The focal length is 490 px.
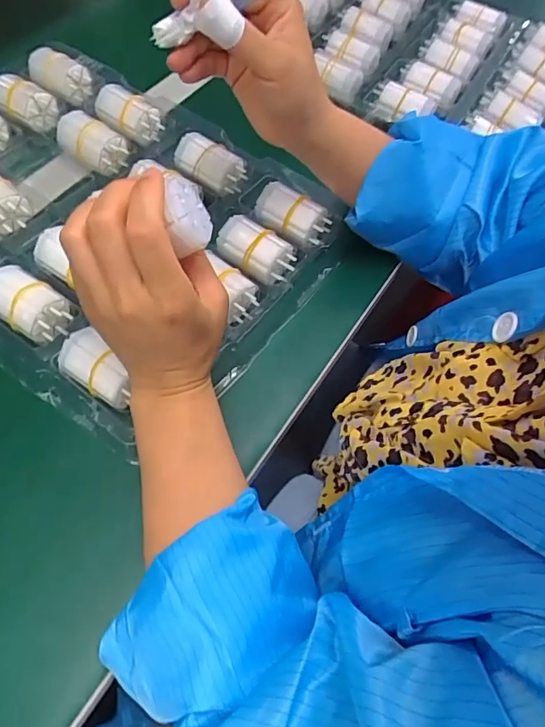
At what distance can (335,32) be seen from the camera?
0.561 metres

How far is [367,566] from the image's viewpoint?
0.270 meters

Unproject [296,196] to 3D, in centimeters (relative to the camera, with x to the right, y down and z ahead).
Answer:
(2.1, -14.4, 42.6)

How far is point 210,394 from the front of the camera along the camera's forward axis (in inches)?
12.26

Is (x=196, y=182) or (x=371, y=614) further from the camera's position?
(x=196, y=182)

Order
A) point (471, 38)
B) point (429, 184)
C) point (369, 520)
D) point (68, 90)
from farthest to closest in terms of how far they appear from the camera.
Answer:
point (471, 38), point (68, 90), point (429, 184), point (369, 520)

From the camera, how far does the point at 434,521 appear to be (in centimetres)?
24.8

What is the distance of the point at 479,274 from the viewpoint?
15.69 inches

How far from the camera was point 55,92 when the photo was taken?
1.683 feet

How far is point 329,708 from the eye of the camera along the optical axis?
211 mm

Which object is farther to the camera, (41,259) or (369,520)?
(41,259)

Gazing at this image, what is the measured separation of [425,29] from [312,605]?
664 mm

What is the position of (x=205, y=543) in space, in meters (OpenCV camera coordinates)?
(-0.035, 0.095, 0.260)

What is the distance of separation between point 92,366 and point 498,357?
0.878 ft

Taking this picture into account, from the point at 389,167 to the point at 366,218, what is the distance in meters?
0.040

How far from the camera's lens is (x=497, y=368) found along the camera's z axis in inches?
12.06

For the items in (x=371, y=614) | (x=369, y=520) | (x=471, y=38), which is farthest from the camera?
(x=471, y=38)

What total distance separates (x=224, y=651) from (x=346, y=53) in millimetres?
580

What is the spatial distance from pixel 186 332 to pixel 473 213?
258mm

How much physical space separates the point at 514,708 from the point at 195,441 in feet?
0.637

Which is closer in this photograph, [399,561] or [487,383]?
[399,561]

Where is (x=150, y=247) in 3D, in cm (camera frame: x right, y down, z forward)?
(-6.0, -5.7, 24.3)

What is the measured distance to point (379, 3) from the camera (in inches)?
23.18
